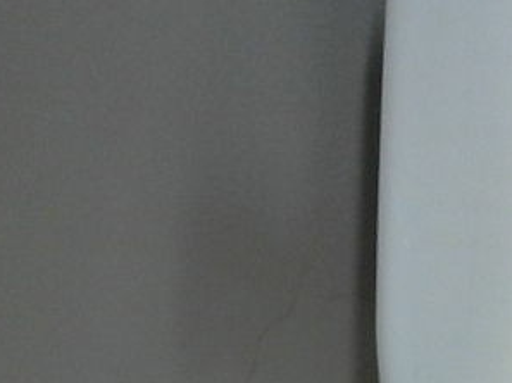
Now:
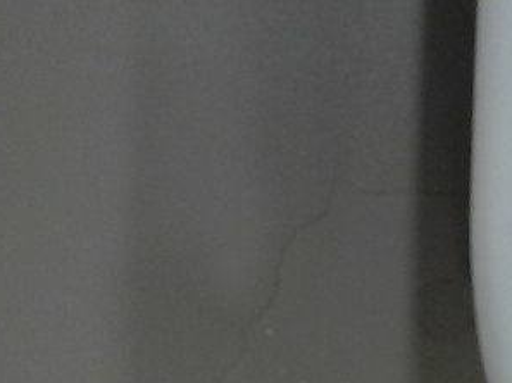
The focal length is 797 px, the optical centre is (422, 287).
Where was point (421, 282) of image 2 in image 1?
[361, 363]
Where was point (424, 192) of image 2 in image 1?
[363, 298]
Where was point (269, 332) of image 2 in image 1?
out of view
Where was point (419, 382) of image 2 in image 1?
out of view
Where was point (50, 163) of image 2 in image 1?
[94, 276]
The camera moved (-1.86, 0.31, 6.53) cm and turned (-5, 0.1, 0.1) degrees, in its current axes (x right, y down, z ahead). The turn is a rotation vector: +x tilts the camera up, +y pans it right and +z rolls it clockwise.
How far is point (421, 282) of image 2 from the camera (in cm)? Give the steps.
In image 1: (361, 363)
Lens distortion: small
With the camera's turn undone = (361, 363) rotated by (5, -0.1, -0.1) degrees = (360, 293)
Disparity in x = 360 - 421 = -61 px
Pixels from centre = 360 - 422 = -62 px
Depth = (focal length · move right - pixels from centre · move ahead) / disparity = (797 · (-1.86) - (-62) · 6.53) / (-61) = (-1482.42 - (-404.86)) / (-61) = -1077.56 / (-61) = 17.7 cm
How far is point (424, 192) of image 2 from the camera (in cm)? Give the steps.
In image 1: (363, 298)
Lens distortion: small
With the camera's turn undone = (363, 298) rotated by (5, -0.1, -0.1) degrees = (361, 228)
Disparity in x = 361 - 424 = -63 px
Pixels from centre = 361 - 422 = -61 px
Depth = (focal length · move right - pixels from centre · move ahead) / disparity = (797 · (-1.86) - (-61) · 6.53) / (-63) = (-1482.42 - (-398.33)) / (-63) = -1084.09 / (-63) = 17.2 cm
